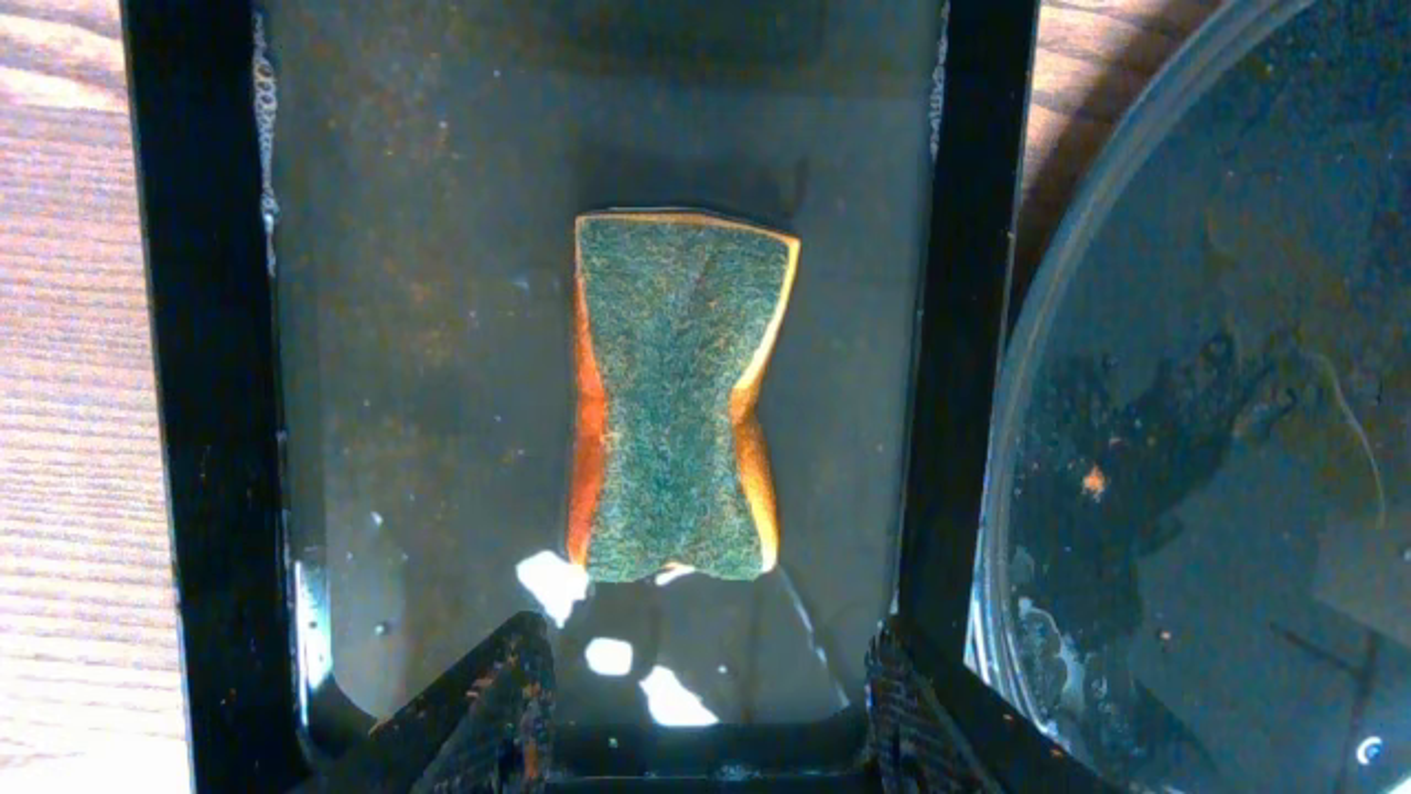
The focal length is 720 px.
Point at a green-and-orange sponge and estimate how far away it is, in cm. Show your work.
Position in the image: (677, 398)
Edge pixels: (674, 570), (688, 210)
Apparent size = √((688 - 674)² + (570 - 210)²) = 360 px
Physical size ≈ 8.6 cm
Distance from the camera = focal length · physical size / apparent size = 720 · 8.6 / 360 = 17.2 cm
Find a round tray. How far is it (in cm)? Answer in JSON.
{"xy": [1213, 442], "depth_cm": 21.4}
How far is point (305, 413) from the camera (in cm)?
19.1
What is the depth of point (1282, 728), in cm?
23.4
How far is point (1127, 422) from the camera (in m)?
0.210
